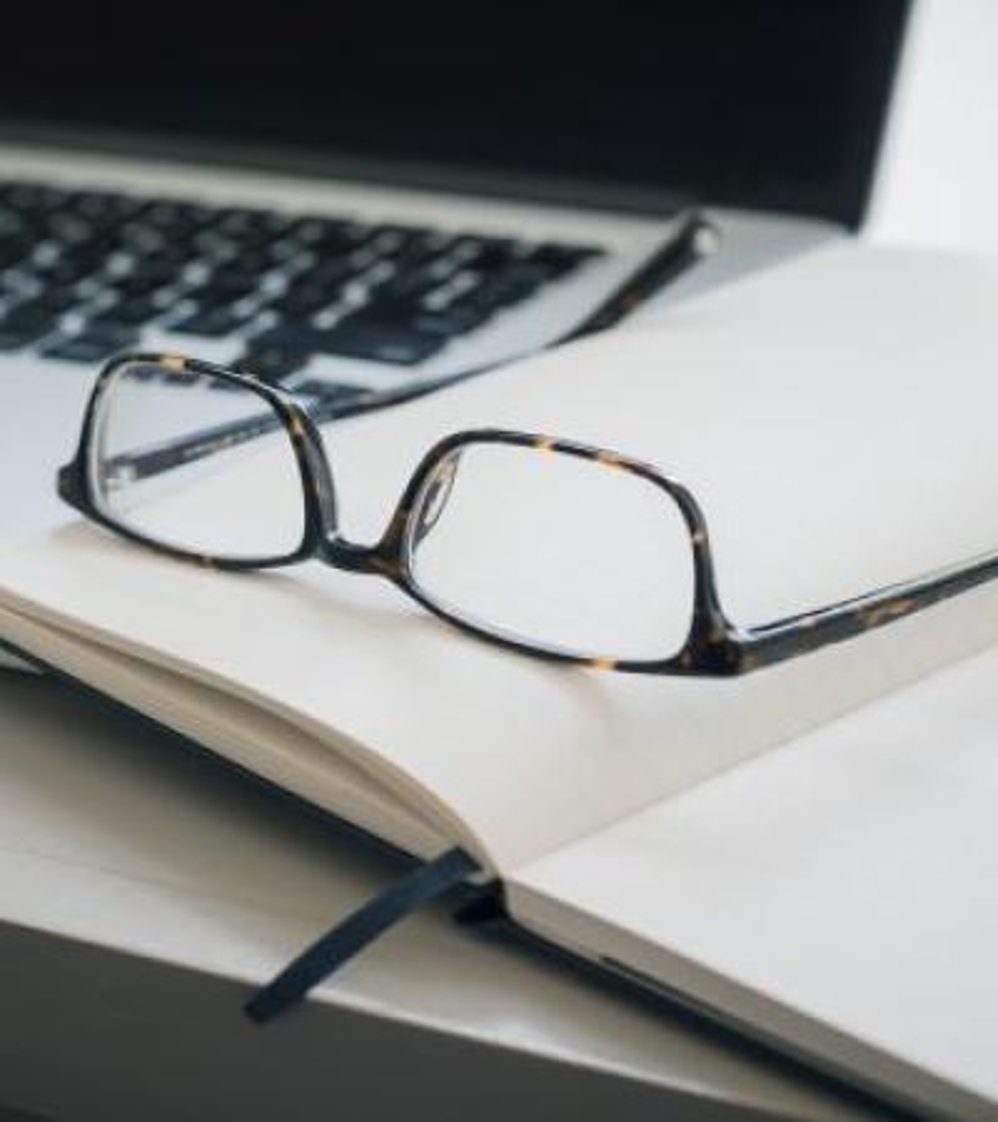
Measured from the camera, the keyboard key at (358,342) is 469 mm away.
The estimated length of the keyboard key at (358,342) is 35 mm.
